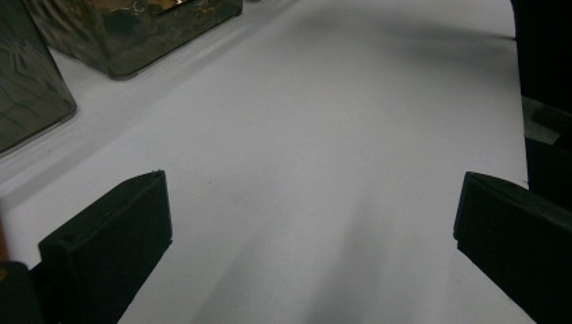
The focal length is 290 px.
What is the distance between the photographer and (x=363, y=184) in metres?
0.170

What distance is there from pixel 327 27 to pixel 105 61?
0.202m

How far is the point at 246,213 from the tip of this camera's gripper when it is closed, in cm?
4.9

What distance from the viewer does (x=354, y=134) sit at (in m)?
0.196

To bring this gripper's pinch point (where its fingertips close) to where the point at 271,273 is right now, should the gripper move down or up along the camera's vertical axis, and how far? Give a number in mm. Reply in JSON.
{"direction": "down", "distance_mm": 42}

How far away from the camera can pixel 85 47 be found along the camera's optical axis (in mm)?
189

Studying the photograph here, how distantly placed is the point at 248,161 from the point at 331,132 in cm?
6.0

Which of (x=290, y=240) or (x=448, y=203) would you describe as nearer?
(x=290, y=240)

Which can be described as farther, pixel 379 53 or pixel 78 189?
pixel 379 53

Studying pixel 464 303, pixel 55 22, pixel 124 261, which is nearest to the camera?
pixel 124 261

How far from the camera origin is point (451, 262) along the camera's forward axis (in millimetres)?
145

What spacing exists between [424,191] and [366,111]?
0.072 meters

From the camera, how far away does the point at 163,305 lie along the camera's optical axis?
11.7cm

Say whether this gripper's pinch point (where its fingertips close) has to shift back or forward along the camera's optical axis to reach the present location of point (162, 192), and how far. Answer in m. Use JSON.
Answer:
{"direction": "back", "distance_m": 0.030}

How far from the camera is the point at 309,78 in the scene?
23.1 centimetres

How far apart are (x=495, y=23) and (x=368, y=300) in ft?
1.305

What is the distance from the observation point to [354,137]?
19.5 cm

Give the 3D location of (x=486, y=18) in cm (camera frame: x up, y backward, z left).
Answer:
(18.2, -36.7, -25.3)

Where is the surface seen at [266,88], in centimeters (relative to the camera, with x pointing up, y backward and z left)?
(5.4, -21.6, 1.4)

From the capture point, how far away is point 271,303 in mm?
123

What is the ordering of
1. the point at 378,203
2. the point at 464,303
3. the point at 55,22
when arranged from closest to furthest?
the point at 464,303 < the point at 378,203 < the point at 55,22

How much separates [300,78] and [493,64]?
0.207 meters

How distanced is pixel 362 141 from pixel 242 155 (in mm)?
80

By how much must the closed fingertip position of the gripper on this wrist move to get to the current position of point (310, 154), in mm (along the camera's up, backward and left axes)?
(12, -66, -6)

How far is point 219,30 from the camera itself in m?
0.261

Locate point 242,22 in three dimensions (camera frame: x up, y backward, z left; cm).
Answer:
(13.3, -27.7, 4.2)

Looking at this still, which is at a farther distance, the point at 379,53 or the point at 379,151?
the point at 379,53
